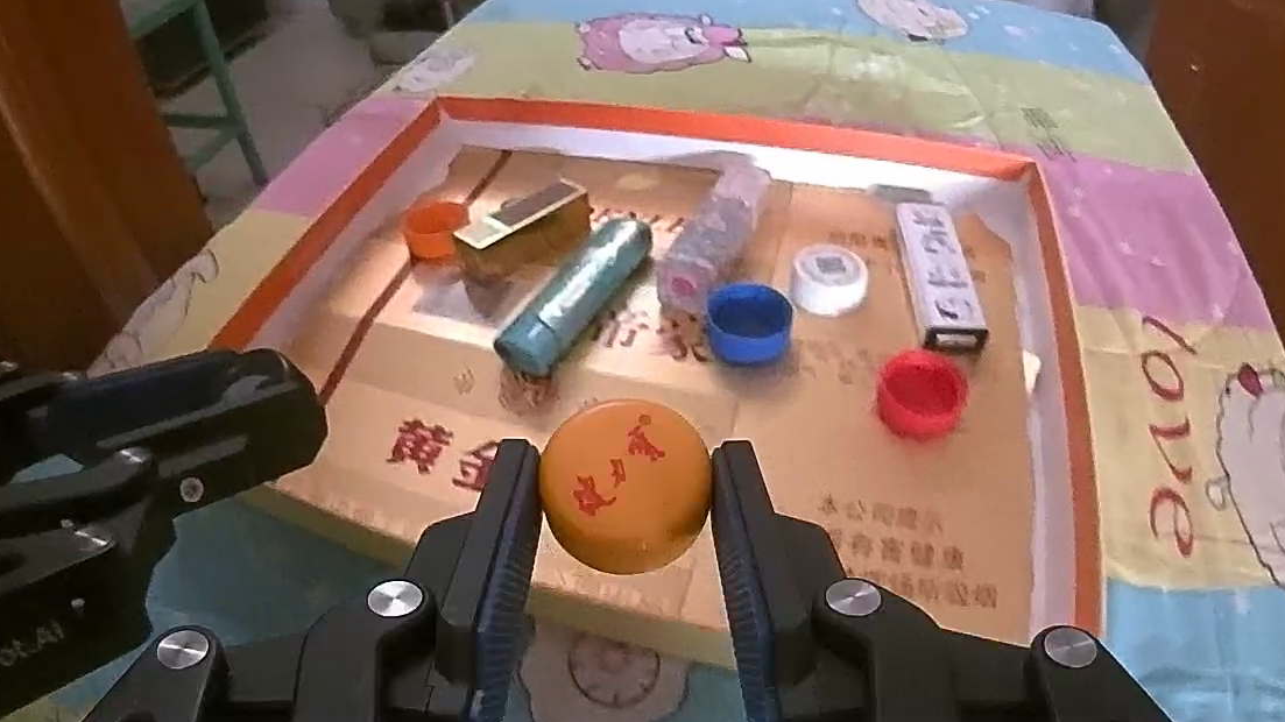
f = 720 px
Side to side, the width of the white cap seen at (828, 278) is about 1.1 in.
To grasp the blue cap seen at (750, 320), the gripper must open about 1.2 in.
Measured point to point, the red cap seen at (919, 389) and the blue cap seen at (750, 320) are 2.6 in apart.
